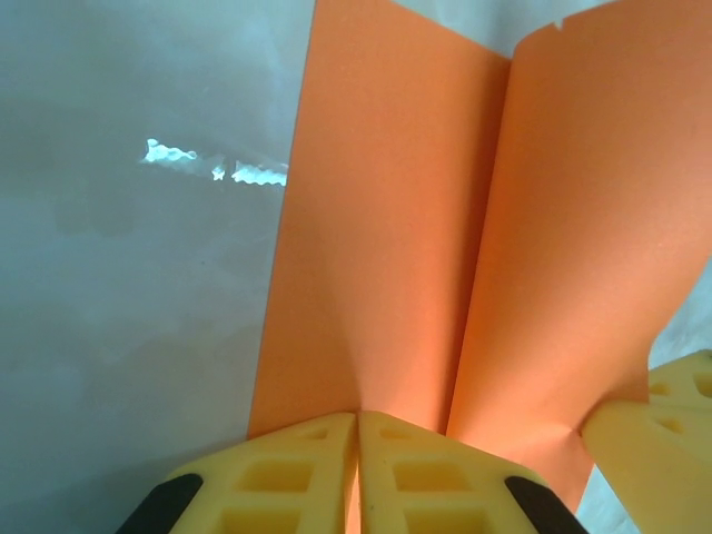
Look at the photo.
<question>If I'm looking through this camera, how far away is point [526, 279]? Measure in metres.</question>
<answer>The camera is 0.084 metres from point [526, 279].</answer>
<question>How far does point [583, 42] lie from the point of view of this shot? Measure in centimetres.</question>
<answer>Around 6.8 centimetres.</answer>
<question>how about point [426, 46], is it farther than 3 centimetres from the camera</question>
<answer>Yes</answer>
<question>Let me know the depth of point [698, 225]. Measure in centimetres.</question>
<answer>The depth is 7.3 centimetres.</answer>
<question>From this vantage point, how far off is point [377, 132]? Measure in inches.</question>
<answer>Roughly 2.8 inches.</answer>
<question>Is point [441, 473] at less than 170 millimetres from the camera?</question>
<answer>Yes</answer>
